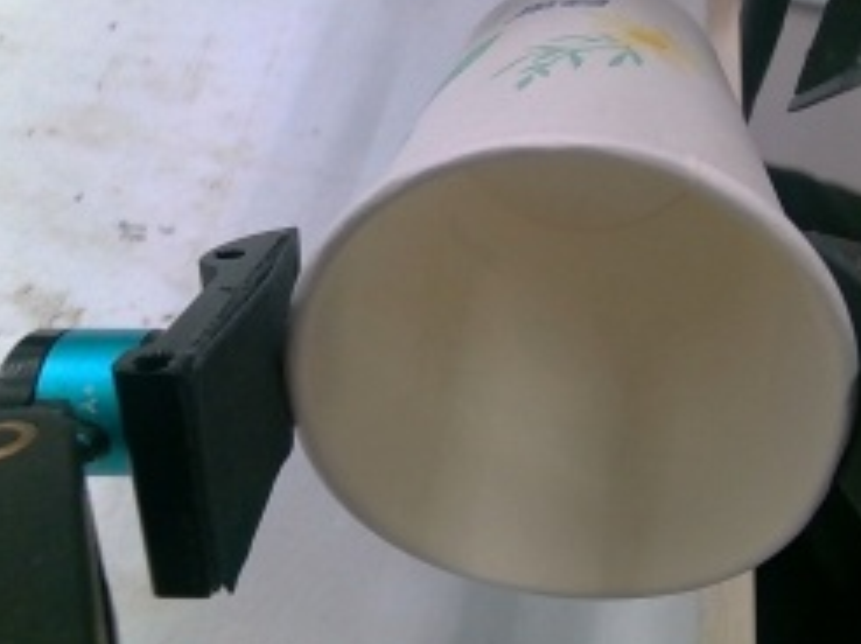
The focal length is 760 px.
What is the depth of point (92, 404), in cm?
8.0
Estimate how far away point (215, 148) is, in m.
0.23
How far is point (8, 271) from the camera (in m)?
0.21
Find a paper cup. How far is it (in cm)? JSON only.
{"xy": [575, 351], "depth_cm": 12.1}
